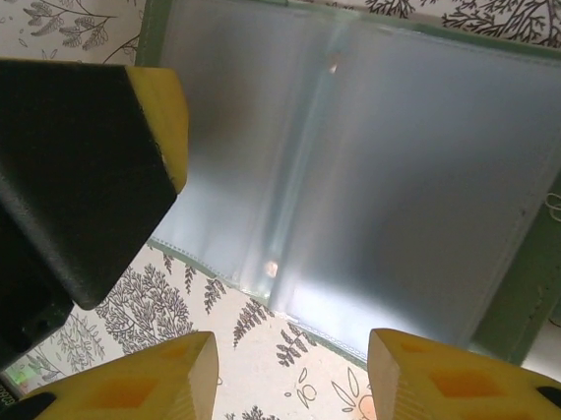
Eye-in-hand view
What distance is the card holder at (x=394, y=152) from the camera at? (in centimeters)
~11.5 centimeters

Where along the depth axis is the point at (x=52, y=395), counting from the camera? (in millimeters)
~65 millimeters

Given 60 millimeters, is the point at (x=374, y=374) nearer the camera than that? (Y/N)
N

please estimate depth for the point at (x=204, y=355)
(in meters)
~0.082 meters

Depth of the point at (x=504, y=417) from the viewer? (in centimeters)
~5.8 centimeters

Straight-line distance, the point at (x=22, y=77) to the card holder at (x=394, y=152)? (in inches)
~3.7 inches

